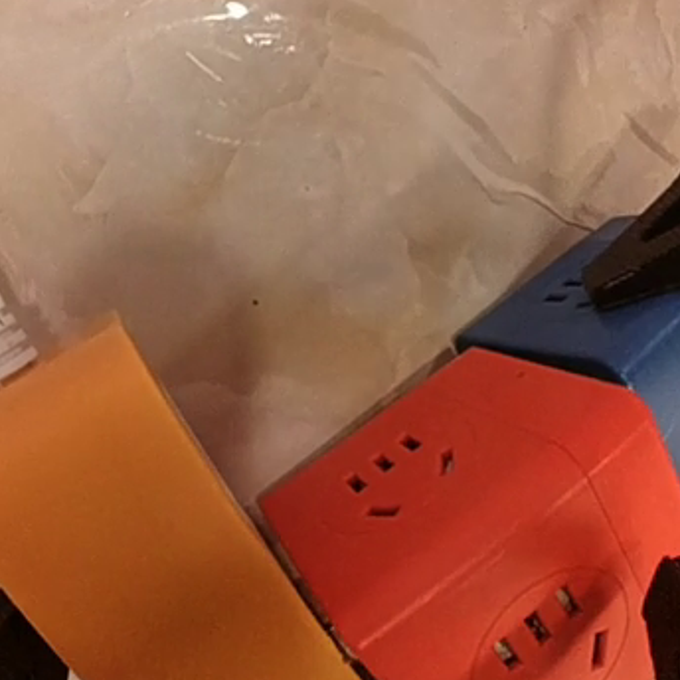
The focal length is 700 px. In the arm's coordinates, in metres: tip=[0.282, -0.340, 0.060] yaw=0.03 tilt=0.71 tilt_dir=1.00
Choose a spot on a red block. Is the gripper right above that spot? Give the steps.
Red block: pixel (477, 540)
Where the gripper would land: (354, 609)
Offset right in the picture ≈ 0.015 m
Offset up in the picture ≈ 0.011 m
Picture right, in the arm's axes = (cos(yaw), sin(yaw)) = (cos(0.03), sin(0.03)) = (1.000, 0.030)
Picture up, in the arm's axes = (-sin(yaw), cos(yaw)) = (-0.030, 1.000)
Move = offset right * picture right + offset up * picture up = 0.015 * (1.000, 0.030) + 0.011 * (-0.030, 1.000) = (0.015, 0.011) m
Target = tip + move = (0.282, -0.340) + (0.015, 0.011) = (0.297, -0.329) m
Length of the move = sqrt(0.015^2 + 0.011^2) = 0.019 m
Lined up (within 0.02 m)? 0.019 < 0.02, so yes
